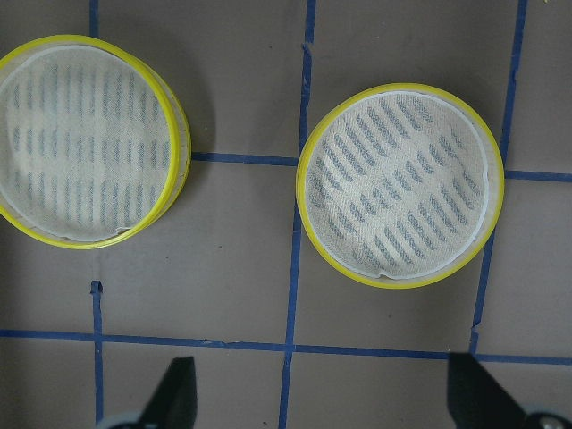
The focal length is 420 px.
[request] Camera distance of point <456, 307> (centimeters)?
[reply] 52.7 centimeters
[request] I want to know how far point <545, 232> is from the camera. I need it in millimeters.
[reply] 510 millimeters
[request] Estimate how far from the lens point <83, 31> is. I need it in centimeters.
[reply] 46.7 centimeters
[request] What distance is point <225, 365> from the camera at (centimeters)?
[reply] 54.1 centimeters
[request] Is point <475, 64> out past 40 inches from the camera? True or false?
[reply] false
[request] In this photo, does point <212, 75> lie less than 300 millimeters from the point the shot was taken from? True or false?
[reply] false
